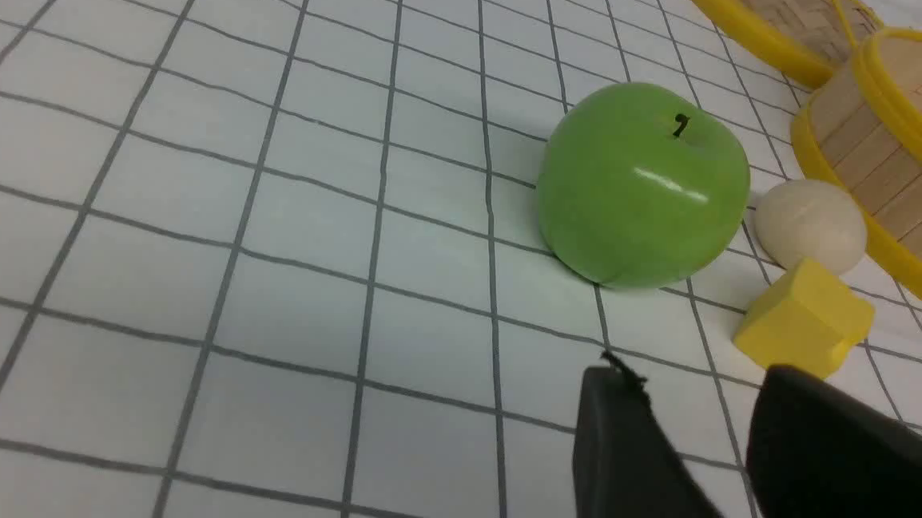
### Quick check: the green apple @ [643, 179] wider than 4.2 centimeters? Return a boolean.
true

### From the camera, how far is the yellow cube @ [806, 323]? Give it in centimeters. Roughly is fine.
28 centimeters

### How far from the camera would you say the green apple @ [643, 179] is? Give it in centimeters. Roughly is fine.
25 centimeters

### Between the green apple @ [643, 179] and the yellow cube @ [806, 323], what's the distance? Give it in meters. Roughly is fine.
0.09 meters

